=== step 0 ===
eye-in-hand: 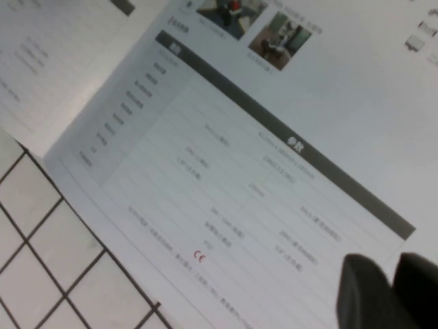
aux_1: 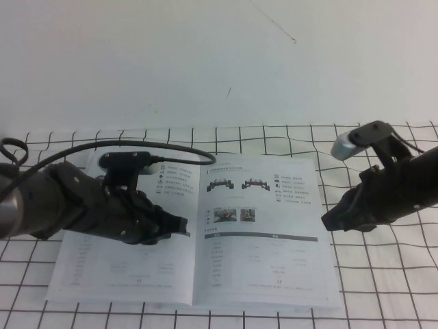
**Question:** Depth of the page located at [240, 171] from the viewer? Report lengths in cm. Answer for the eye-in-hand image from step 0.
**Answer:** Approximately 22.5 cm.

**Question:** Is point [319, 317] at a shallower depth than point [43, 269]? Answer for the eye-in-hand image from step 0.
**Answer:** Yes.

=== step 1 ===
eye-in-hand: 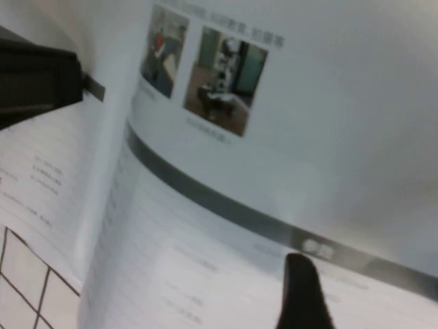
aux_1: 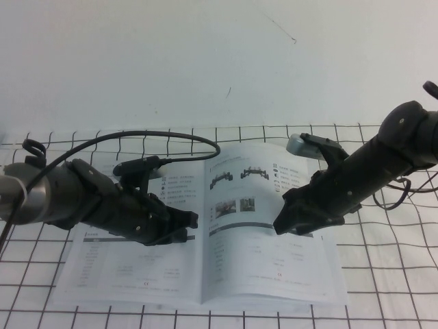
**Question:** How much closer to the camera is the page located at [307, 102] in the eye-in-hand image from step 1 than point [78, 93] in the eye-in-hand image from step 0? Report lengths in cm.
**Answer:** 13.5 cm.

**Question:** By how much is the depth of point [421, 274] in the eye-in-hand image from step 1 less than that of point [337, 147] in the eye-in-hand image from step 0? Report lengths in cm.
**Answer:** 8.6 cm.

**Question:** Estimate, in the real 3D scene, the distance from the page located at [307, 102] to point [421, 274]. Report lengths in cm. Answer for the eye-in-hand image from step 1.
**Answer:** Approximately 6.4 cm.

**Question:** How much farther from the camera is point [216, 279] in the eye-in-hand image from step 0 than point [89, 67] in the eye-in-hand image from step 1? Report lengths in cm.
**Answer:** 3.2 cm.

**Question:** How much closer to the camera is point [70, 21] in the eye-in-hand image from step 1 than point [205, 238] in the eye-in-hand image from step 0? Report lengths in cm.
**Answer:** 3.7 cm.

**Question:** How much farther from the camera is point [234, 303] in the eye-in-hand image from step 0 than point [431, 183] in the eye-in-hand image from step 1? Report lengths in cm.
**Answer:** 9.2 cm.

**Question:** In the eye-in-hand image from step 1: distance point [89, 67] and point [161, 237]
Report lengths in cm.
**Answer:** Approximately 8.4 cm.

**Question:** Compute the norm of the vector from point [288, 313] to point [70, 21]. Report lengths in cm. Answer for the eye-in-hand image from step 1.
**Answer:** Approximately 16.2 cm.

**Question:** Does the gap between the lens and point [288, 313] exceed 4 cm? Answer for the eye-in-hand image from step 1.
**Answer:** Yes.

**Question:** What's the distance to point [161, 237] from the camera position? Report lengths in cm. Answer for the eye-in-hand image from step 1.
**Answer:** Approximately 16.7 cm.

